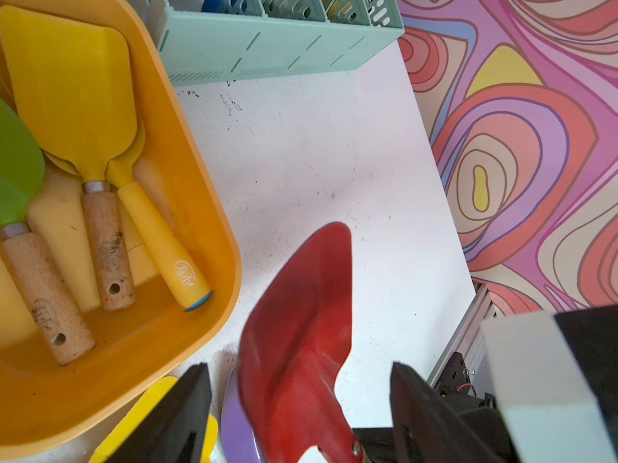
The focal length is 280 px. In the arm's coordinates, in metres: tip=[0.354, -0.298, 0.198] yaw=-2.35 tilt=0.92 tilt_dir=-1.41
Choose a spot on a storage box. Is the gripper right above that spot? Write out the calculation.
Storage box: pixel (199, 336)
Where the gripper would land: (182, 336)
Offset right in the picture ≈ 0.008 m
Offset up in the picture ≈ 0.000 m
Picture right, in the arm's axes = (cos(yaw), sin(yaw)) = (cos(-2.35), sin(-2.35)) = (-0.703, -0.711)
Picture up, in the arm's axes = (-sin(yaw), cos(yaw)) = (0.711, -0.703)
Move = offset right · picture right + offset up · picture up = 0.008 · (-0.703, -0.711) + 0.000 · (0.711, -0.703) = (-0.006, -0.006) m
Goal = tip + move = (0.354, -0.298) + (-0.006, -0.006) = (0.348, -0.304) m
Distance to move = √((-0.006)² + (-0.006)²) = 0.008 m
Lined up (within 0.02 m)? 0.008 < 0.02, so yes
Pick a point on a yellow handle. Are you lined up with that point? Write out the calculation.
Yellow handle: pixel (155, 235)
Where the gripper would land: (182, 336)
Offset right in the picture ≈ -0.021 m
Offset up in the picture ≈ 0.067 m
Picture right, in the arm's axes = (cos(yaw), sin(yaw)) = (cos(-2.35), sin(-2.35)) = (-0.703, -0.711)
Picture up, in the arm's axes = (-sin(yaw), cos(yaw)) = (0.711, -0.703)
Move = offset right · picture right + offset up · picture up = -0.021 · (-0.703, -0.711) + 0.067 · (0.711, -0.703) = (0.062, -0.032) m
Goal = tip + move = (0.354, -0.298) + (0.062, -0.032) = (0.416, -0.330) m
Distance to move = √(0.062² + (-0.032)²) = 0.070 m
Lined up (within 0.02 m)? 0.070 ≥ 0.02, so no
